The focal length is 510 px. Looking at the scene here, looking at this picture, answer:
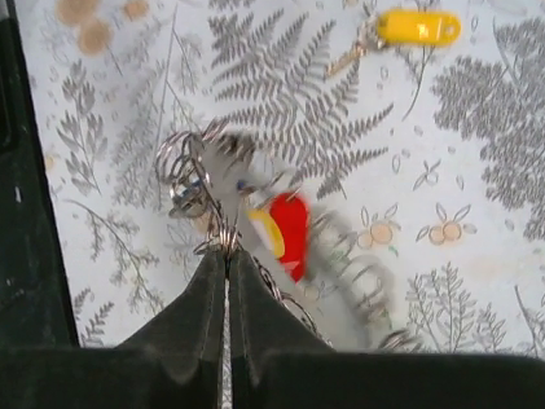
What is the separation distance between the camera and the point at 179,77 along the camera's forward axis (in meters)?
0.349

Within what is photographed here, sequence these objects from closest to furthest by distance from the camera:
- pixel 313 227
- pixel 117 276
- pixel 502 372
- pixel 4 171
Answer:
pixel 502 372 → pixel 313 227 → pixel 117 276 → pixel 4 171

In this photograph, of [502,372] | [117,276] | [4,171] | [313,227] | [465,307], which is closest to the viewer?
[502,372]

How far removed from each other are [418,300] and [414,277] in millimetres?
12

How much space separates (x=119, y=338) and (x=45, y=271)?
0.076 meters

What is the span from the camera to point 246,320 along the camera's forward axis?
3.62 inches

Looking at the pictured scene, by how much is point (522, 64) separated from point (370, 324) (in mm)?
170

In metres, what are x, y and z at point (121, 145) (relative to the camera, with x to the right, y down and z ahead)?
(-0.105, -0.041, 0.345)

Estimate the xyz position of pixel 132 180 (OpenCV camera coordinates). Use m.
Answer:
(-0.094, -0.016, 0.335)

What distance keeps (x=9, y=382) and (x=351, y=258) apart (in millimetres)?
264

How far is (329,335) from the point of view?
279 mm

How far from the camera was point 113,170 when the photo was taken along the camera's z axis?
1.118ft

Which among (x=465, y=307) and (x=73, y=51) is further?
(x=73, y=51)

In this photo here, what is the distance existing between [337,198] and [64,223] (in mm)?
184

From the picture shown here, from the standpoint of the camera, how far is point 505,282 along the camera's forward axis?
0.267 meters

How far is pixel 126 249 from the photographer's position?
1.056 ft

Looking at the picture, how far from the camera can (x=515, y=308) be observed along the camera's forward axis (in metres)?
0.262

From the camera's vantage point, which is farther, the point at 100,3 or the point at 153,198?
the point at 100,3

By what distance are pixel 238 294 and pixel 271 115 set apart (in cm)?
23.0

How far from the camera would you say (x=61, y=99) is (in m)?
0.369

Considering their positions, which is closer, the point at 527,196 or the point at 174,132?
the point at 527,196

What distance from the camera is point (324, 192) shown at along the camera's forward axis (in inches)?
11.87

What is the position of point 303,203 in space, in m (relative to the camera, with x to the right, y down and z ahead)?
(0.017, 0.000, 0.297)
